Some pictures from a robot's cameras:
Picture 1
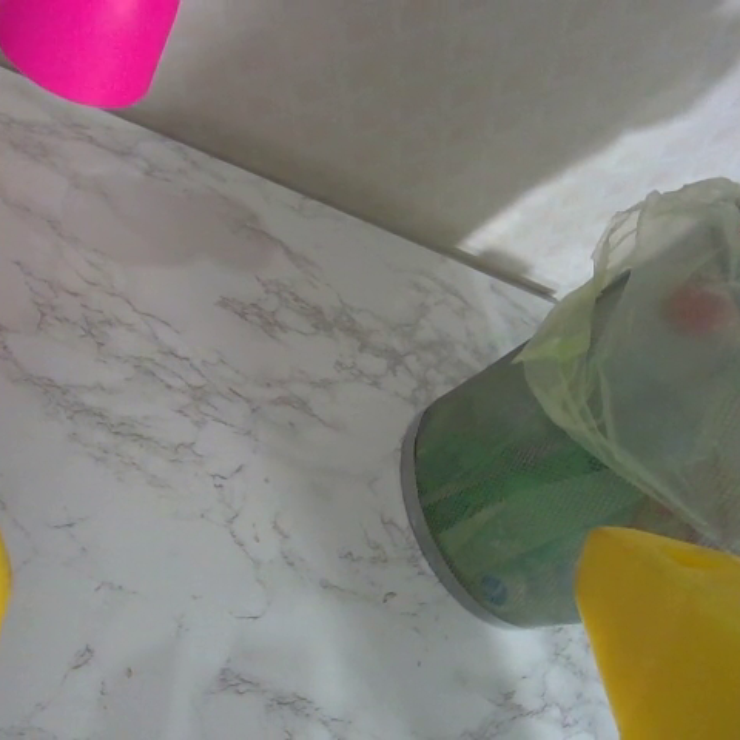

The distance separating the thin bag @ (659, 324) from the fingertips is 0.330 m.
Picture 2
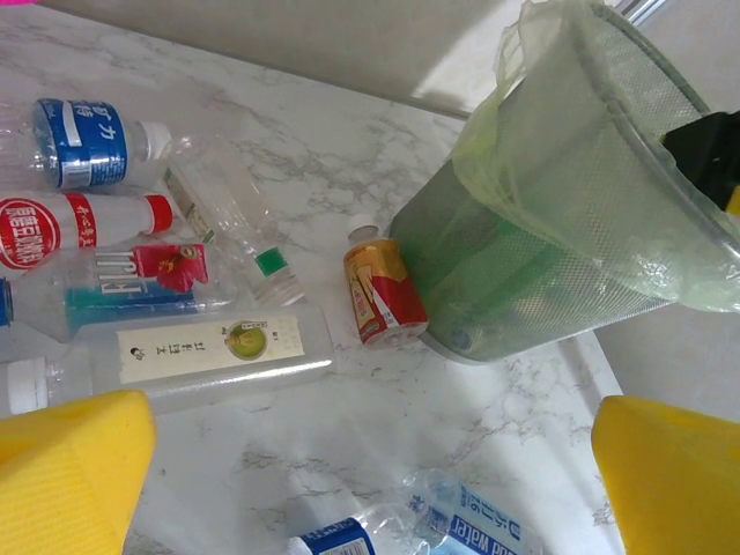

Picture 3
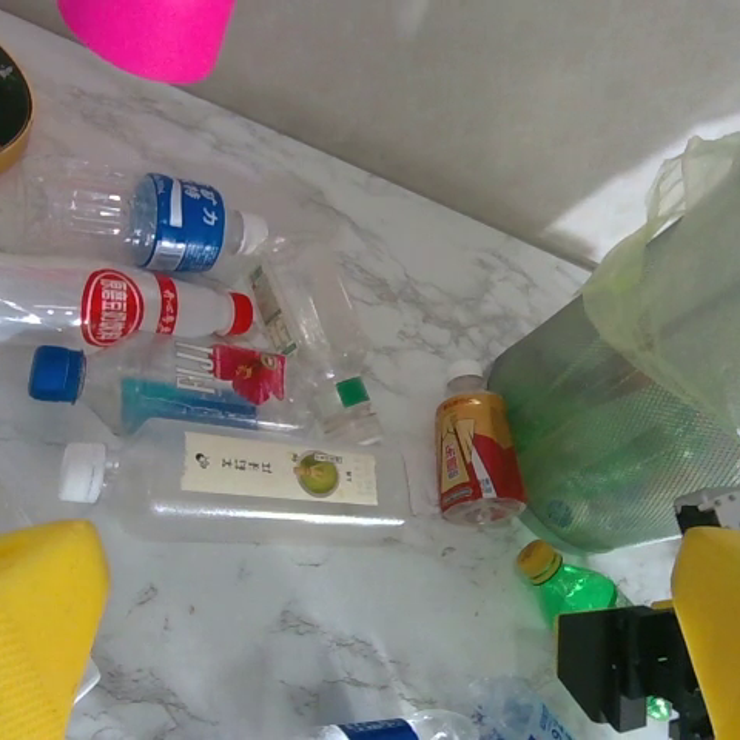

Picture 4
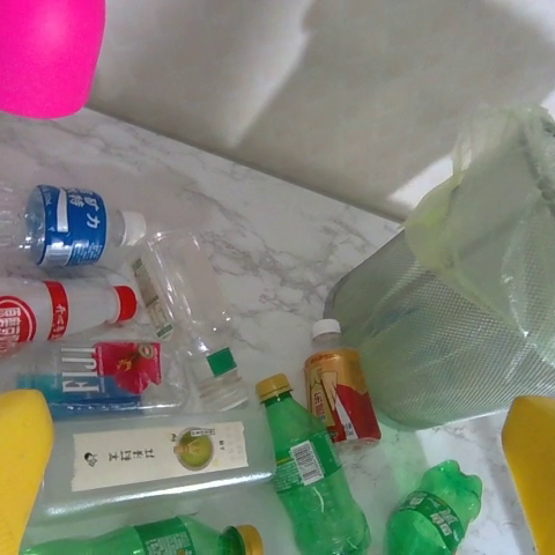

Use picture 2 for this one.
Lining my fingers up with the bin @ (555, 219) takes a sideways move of 0.131 m right.
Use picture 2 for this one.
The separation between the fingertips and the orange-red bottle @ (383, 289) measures 0.322 m.
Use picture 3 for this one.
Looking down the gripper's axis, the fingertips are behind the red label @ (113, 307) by 0.246 m.
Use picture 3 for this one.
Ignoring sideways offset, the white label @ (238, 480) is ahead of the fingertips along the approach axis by 0.189 m.
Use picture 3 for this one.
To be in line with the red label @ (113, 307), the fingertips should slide 0.161 m left.
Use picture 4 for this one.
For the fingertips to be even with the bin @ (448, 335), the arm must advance 0.256 m.
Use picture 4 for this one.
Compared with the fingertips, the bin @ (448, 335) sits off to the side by 0.150 m right.
